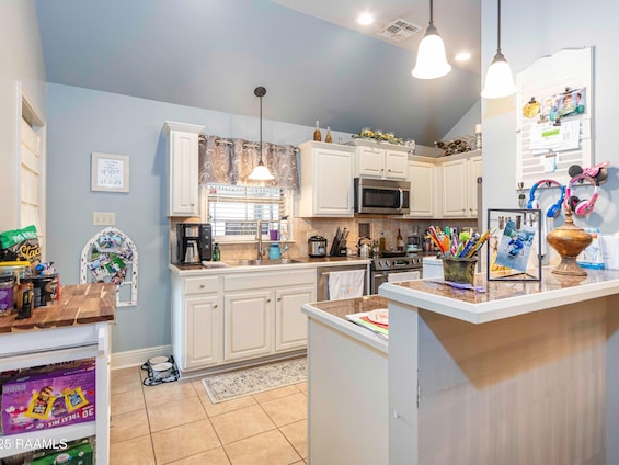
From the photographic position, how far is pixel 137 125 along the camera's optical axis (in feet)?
11.0

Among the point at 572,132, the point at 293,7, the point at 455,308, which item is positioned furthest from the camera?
the point at 293,7

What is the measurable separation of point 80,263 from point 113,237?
0.33 m

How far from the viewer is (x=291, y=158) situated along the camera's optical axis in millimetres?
3943

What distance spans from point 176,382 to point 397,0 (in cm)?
354

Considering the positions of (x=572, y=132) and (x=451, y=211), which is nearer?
(x=572, y=132)

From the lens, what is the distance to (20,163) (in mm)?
2175

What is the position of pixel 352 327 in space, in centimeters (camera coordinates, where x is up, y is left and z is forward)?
(-34, -16, 130)

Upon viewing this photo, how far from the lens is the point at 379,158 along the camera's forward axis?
4.10 metres

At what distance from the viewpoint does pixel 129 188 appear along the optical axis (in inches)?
131

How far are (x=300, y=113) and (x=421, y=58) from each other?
2.51m

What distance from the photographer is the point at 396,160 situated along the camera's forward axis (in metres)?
4.22

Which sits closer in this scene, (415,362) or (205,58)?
(415,362)

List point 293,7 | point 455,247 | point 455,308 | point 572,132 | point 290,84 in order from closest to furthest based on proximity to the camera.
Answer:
point 455,308 → point 455,247 → point 572,132 → point 293,7 → point 290,84

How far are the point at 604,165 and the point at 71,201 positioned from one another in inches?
143

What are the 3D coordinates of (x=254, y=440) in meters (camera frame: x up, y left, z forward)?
(-1.26, 0.33, 2.21)

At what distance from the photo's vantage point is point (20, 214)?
2.23 meters

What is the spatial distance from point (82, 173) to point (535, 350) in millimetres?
3464

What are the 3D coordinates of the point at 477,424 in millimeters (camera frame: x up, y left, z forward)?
(-595, -519, 1099)

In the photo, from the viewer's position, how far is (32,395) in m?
1.44

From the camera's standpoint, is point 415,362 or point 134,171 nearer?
point 415,362

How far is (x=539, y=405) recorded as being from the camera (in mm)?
1265

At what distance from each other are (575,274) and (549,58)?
3.46ft
